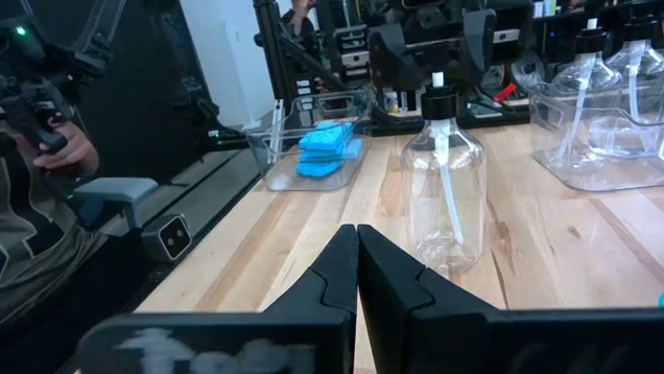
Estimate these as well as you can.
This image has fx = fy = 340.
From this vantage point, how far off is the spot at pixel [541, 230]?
0.353 metres.
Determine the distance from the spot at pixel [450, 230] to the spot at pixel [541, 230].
0.130 metres.
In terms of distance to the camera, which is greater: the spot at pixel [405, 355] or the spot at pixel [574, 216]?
The spot at pixel [574, 216].
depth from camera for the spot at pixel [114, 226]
0.642 metres.
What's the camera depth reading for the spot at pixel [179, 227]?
0.441 metres.
